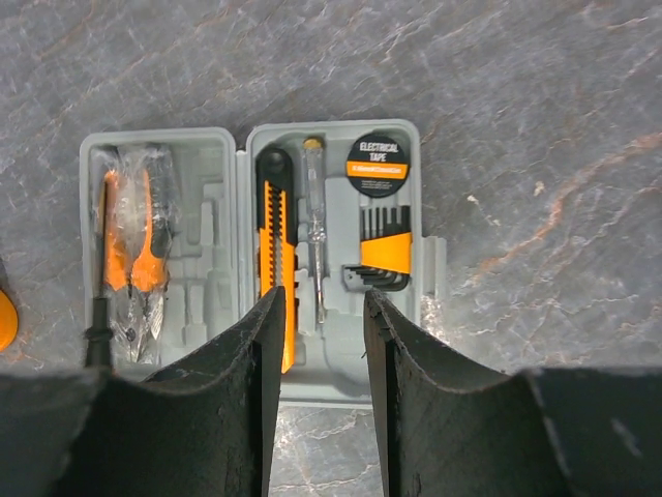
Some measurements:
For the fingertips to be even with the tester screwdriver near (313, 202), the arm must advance 0.131 m.
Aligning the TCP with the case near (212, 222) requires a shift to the left.
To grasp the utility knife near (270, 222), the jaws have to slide left.
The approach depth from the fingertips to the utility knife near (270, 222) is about 0.120 m.
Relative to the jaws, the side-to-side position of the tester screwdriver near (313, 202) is 0.007 m to the left.
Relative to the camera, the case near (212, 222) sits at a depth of 0.299 m.
